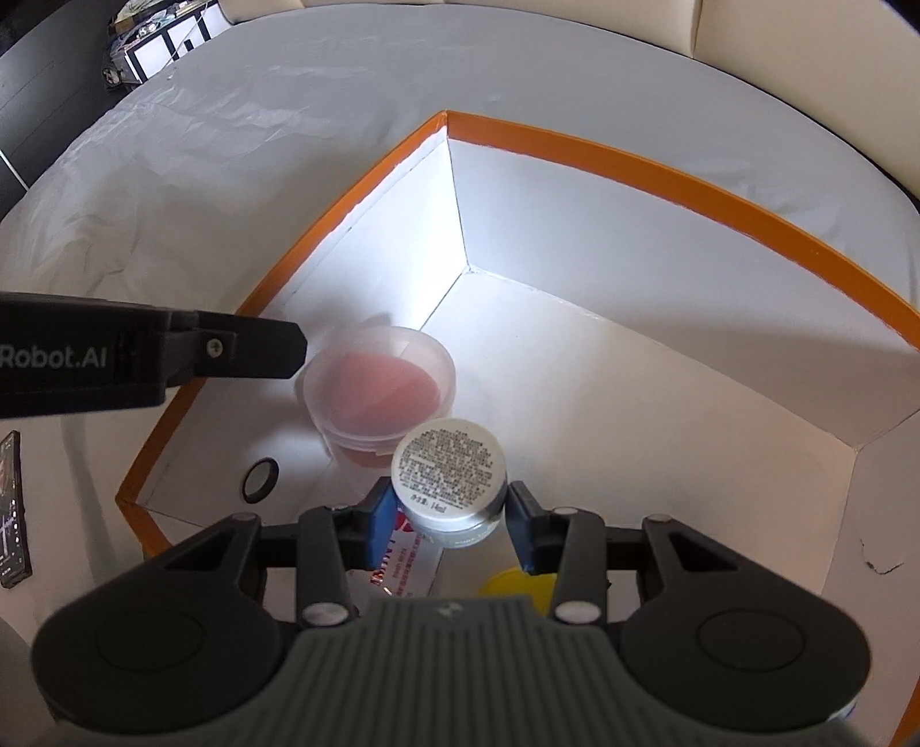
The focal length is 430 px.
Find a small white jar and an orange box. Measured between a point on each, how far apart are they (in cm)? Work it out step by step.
Small white jar: pixel (448, 474), depth ~ 12.0 cm
Orange box: pixel (633, 167), depth ~ 13.7 cm
Gap in the image plane ~ 12.7 cm
Depth gap = 13.7 - 12.0 = 1.7 cm
Straight-line distance = sqrt(gap in the image plane**2 + depth gap**2) = sqrt(12.7**2 + 1.7**2) = 12.8 cm
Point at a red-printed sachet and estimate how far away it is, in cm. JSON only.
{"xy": [402, 569], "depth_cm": 17.7}
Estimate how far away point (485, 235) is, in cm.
21.7
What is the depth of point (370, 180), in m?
0.14
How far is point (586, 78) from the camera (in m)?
0.37
